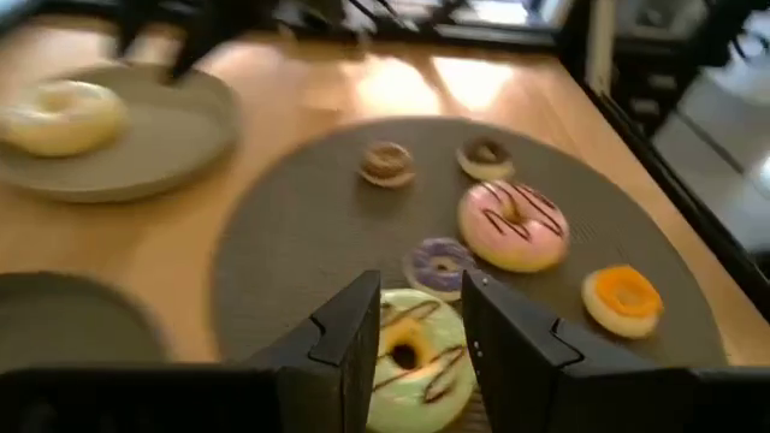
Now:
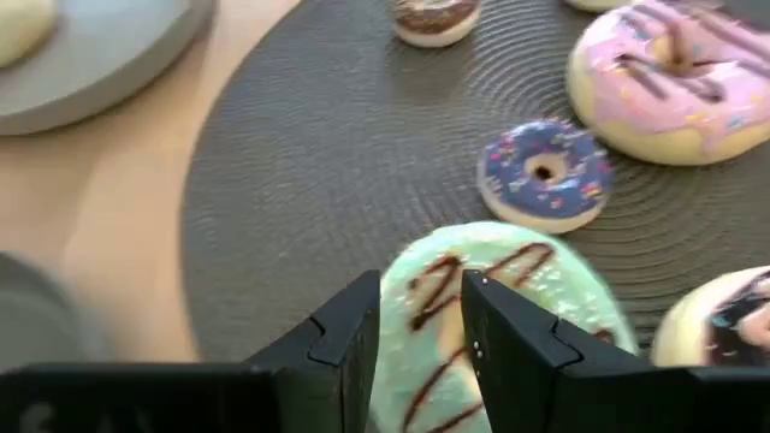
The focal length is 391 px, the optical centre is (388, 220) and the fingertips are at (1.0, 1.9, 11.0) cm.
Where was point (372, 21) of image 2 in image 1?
[346, 165]
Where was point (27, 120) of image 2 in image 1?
[100, 194]
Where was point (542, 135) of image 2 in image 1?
[442, 246]
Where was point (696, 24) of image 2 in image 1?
[522, 197]
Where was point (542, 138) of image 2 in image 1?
[442, 248]
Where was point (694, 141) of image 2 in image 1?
[518, 259]
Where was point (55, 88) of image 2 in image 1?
[124, 174]
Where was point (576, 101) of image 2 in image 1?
[461, 230]
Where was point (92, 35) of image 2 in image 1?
[150, 142]
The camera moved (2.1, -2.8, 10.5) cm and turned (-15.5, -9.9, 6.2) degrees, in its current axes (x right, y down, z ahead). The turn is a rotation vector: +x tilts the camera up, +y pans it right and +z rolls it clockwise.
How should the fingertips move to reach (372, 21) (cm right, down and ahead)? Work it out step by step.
Same point in image 1: (346, 165)
Lens distortion: small
With the camera's turn undone = (346, 165) rotated by (15.5, 9.9, -6.2) degrees = (401, 52)
Parallax in y = 52 - 21 = 31 px
Pixels from centre = 52 - 220 = -168 px
Depth = (focal length * move down - pixels from centre * move ahead) / parallax = (391 * (-2.8) - (-168) * 10.5) / 31 = (-1094.8 - (-1764)) / 31 = 669.2 / 31 = 21.6 cm
Right of the camera = (x - centre x) * depth / focal length = (372 - 388) * 21.6 / 391 = -0.9 cm
Down from the camera = (y - centre y) * depth / focal length = (21 - 220) * 21.6 / 391 = -11.0 cm
From the fingertips = (right, down, depth) - fingertips = (-0.9, -11.0, 21.6) - (1.0, 1.9, 11.0) = (-1.9, -12.9, 10.6) cm
Between the fingers? no
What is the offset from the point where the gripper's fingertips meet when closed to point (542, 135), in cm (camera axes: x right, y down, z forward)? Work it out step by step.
Same point in image 1: (442, 246)
Lens distortion: small
With the camera's turn undone = (442, 246) rotated by (15.5, 9.9, -6.2) degrees = (512, 128)
Parallax in x = 512 - 542 = -30 px
Pixels from centre = 512 - 388 = 124 px
Depth = (focal length * move right - pixels from centre * move ahead) / parallax = (391 * 2.1 - 124 * 10.5) / (-30) = (821.1 - 1302) / (-30) = -480.9 / (-30) = 16.0 cm
Right of the camera = (x - centre x) * depth / focal length = (542 - 388) * 16.0 / 391 = 6.3 cm
Down from the camera = (y - centre y) * depth / focal length = (135 - 220) * 16.0 / 391 = -3.5 cm
From the fingertips = (right, down, depth) - fingertips = (6.3, -3.5, 16.0) - (1.0, 1.9, 11.0) = (5.3, -5.4, 5.0) cm
Between the fingers? no
